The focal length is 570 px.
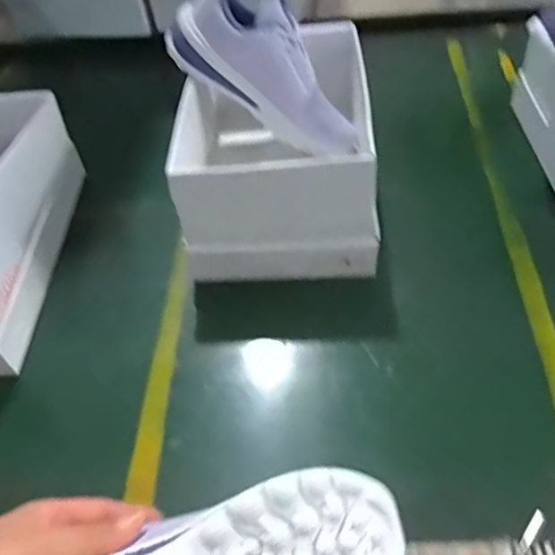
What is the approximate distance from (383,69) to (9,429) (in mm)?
630

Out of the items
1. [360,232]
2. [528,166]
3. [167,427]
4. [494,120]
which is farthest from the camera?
[494,120]

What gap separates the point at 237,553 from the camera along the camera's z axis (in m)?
0.293

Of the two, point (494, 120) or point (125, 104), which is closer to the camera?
point (494, 120)

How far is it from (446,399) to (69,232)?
0.445 m

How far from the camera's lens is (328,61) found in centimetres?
66.7

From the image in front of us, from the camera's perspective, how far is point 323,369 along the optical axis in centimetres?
51.9

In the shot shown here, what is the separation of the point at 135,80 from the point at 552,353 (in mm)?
819

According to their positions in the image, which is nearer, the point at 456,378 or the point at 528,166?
the point at 456,378

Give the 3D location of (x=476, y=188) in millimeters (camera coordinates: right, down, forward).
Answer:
(226, -101, 648)

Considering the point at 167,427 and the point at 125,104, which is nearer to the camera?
the point at 167,427

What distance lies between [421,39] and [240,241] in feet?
1.677

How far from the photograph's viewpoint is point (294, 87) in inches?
24.57

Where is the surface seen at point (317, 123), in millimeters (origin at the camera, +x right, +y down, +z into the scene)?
(46, -177, 657)

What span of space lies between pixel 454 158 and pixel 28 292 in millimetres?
494

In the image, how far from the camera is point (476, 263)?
58.3cm

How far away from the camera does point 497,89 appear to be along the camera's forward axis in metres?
0.807

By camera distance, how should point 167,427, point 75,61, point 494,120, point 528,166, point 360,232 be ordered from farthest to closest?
point 75,61 > point 494,120 > point 528,166 > point 360,232 > point 167,427

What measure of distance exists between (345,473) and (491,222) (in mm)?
380

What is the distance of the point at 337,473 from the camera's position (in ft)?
1.097

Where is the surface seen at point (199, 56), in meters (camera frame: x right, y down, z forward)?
(-0.085, -0.239, 0.620)

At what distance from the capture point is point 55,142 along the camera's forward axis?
0.635 m

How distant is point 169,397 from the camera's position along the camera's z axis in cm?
51.1
